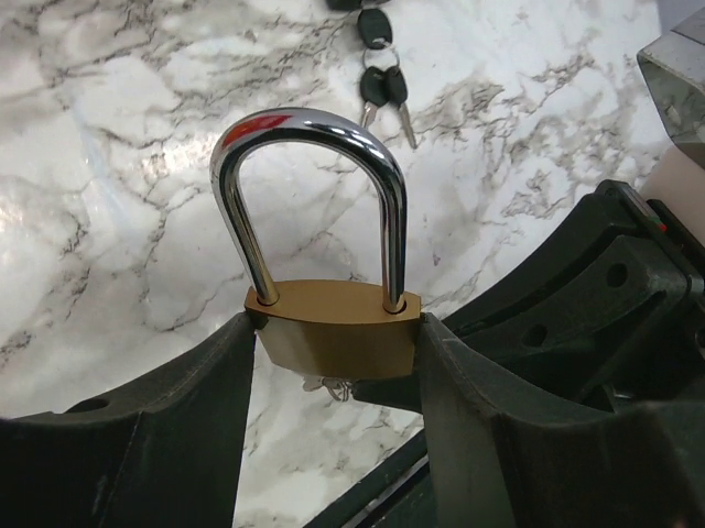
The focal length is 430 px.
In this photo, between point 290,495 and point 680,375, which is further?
point 290,495

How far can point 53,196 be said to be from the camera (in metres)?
0.187

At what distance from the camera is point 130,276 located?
0.205 metres

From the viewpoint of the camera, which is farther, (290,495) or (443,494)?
(290,495)

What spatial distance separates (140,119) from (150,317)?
3.76 inches

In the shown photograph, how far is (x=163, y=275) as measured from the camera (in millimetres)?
213

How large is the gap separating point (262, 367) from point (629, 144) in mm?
446

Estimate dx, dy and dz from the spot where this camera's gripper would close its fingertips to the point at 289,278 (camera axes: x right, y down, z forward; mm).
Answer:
(-32, -13, 100)

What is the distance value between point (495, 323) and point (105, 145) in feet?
0.617

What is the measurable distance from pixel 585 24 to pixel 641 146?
0.153 meters

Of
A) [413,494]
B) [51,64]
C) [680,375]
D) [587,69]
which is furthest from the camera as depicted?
[587,69]

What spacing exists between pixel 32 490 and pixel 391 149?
26.6 centimetres

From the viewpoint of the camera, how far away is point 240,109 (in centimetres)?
23.0

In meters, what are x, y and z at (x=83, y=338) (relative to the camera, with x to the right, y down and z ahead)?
(-0.124, 0.032, 0.195)

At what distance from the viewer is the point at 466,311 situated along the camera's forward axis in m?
0.172

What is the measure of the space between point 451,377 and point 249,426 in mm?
180

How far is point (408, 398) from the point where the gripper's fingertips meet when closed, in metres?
0.055

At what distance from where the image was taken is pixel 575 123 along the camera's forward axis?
40.0cm

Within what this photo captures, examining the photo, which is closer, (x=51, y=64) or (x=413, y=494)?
(x=51, y=64)

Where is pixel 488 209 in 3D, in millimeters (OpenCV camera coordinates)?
(105, -47, 338)

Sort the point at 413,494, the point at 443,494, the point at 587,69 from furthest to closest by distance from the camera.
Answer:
1. the point at 587,69
2. the point at 413,494
3. the point at 443,494

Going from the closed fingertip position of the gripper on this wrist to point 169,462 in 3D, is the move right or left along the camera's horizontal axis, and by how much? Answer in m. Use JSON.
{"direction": "left", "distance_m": 0.027}

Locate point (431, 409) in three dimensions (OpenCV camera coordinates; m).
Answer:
(0.020, 0.038, 0.115)

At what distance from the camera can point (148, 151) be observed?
20.7cm

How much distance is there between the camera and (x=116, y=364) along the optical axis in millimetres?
203

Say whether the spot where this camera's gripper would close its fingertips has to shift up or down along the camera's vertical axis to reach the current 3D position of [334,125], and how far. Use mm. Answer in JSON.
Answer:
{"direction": "up", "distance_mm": 50}

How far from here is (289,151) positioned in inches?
9.70
